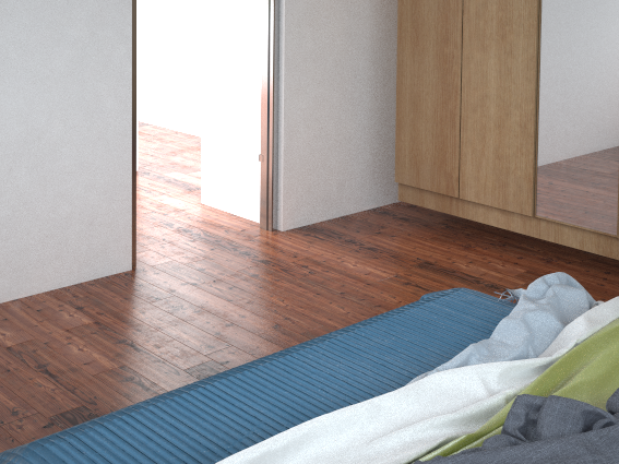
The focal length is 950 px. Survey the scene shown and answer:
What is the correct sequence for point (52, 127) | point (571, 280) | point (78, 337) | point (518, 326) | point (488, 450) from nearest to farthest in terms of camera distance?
1. point (488, 450)
2. point (518, 326)
3. point (571, 280)
4. point (78, 337)
5. point (52, 127)

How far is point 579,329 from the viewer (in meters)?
2.99

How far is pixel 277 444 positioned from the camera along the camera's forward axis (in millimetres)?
2289

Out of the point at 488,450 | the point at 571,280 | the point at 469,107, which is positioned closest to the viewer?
the point at 488,450

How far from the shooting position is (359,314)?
413 cm

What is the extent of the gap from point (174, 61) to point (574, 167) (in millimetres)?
4053

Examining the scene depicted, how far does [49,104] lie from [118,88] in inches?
13.7

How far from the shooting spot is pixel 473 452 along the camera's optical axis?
7.36ft

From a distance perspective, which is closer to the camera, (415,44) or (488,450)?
(488,450)

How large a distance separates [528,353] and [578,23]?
196 centimetres

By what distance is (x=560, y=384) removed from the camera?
272cm

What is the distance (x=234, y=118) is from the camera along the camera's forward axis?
5345mm

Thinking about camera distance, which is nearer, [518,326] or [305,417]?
[305,417]

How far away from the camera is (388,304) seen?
425 centimetres

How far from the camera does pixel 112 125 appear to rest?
14.2 ft

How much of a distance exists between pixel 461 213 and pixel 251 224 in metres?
1.13

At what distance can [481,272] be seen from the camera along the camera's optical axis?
466cm

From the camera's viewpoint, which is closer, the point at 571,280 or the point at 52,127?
the point at 571,280

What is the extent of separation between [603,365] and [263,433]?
3.13ft

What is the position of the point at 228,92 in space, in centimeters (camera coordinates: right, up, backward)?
(-45, 77, -534)

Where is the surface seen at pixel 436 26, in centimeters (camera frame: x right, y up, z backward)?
(67, 105, -490)

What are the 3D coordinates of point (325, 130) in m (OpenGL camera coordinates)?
(0.09, 0.55, -5.27)

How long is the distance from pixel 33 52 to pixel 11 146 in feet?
1.32
